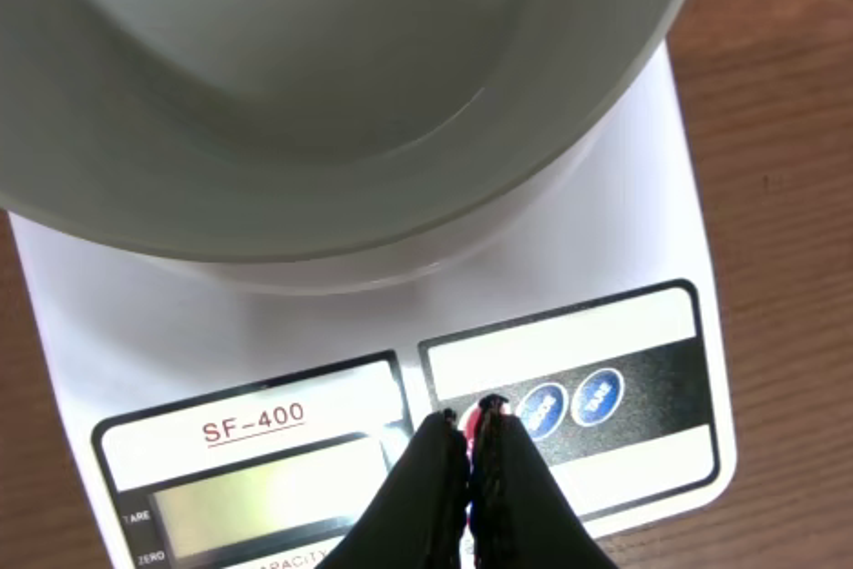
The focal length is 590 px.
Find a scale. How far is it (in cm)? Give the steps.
Location: (248, 394)
Edges: (68, 439), (712, 271)
Span in the image = sqrt((712 - 68)**2 + (439 - 271)**2) = 666 px
Actual span ~ 15.1 cm
Distance from the camera = focal length * actual span / span in the image = 590 * 15.1 / 666 = 13.4 cm
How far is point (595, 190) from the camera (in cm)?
13.7
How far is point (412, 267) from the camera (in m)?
0.129
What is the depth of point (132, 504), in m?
0.130
